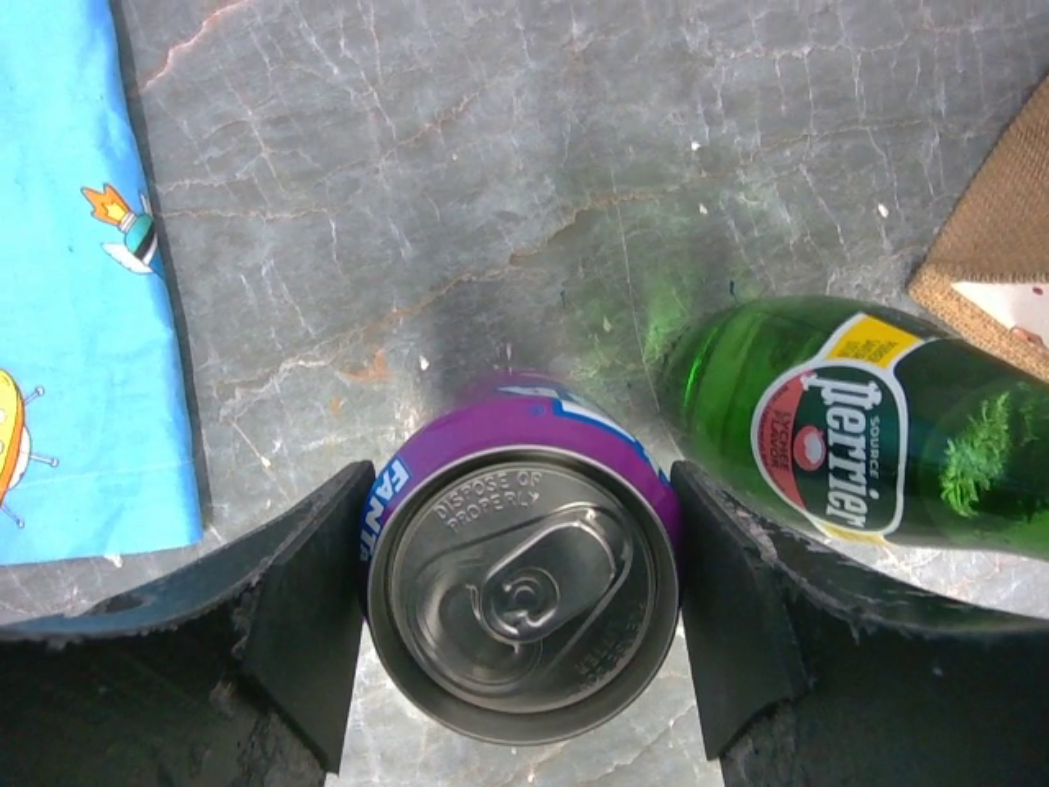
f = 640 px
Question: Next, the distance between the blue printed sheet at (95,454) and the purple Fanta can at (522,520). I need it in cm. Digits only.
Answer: 20.4

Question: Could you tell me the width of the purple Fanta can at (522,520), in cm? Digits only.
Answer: 6.0

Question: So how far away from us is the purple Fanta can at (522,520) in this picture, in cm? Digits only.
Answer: 10.6

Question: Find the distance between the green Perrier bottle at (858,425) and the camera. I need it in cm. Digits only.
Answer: 12.7

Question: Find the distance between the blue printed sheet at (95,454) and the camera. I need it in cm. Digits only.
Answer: 23.3

